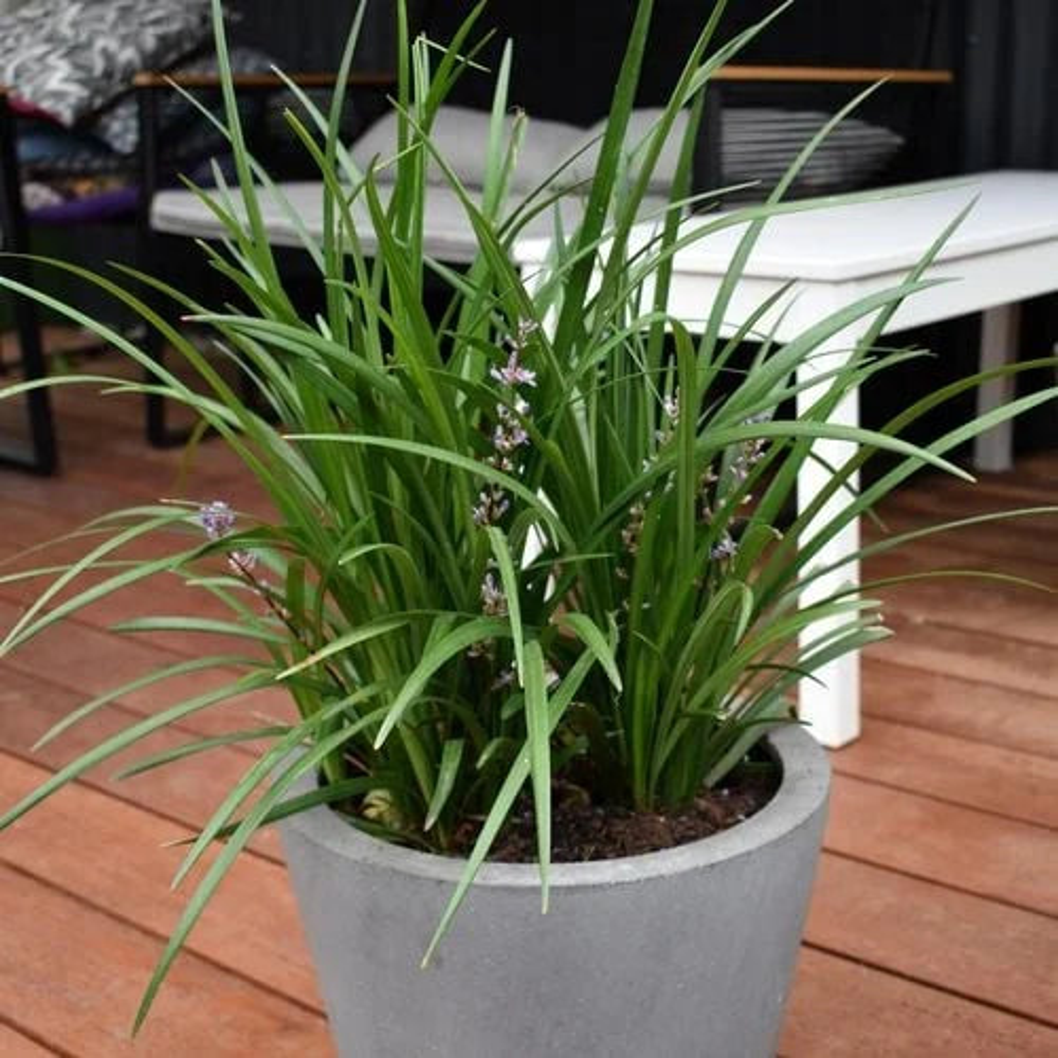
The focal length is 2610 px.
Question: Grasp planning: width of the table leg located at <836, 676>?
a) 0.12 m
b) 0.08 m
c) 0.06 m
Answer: c)

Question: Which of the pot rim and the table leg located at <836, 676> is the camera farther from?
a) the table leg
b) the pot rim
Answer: a)

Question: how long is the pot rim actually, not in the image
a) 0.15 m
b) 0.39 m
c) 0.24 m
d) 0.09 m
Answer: b)

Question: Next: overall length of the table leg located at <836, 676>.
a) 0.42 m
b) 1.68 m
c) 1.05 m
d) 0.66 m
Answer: a)

